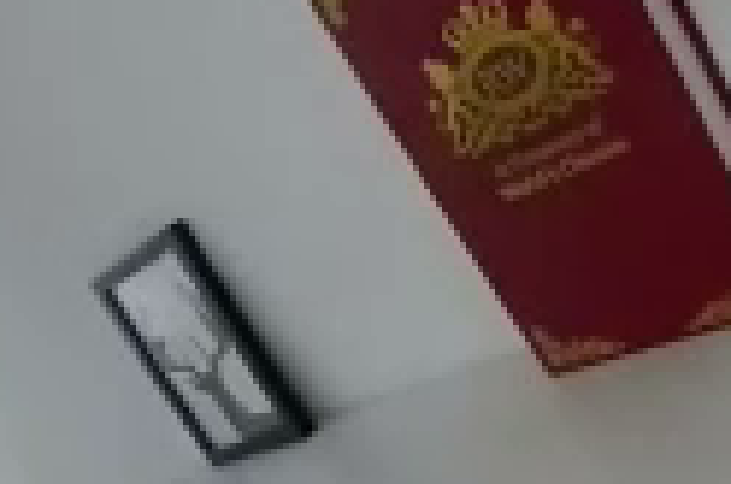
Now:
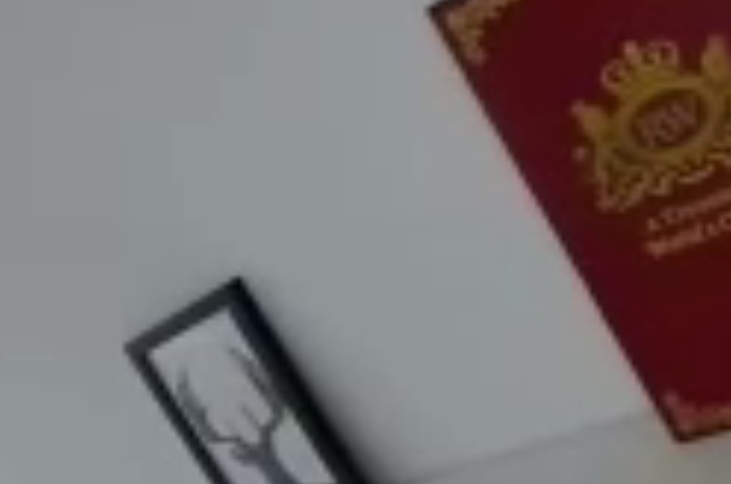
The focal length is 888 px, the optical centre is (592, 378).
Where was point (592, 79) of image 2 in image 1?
[435, 36]
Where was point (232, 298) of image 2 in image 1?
[176, 239]
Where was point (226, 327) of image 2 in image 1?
[173, 266]
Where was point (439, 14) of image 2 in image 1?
out of view
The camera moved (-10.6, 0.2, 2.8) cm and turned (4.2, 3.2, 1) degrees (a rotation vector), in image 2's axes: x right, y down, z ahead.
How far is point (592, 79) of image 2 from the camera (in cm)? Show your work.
Match in image 1: (435, 36)
Lens distortion: too large to triangulate
Depth ≈ 40.6 cm
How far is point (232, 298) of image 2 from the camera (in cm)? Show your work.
Match in image 1: (176, 239)
Lens distortion: too large to triangulate
Depth ≈ 60.8 cm
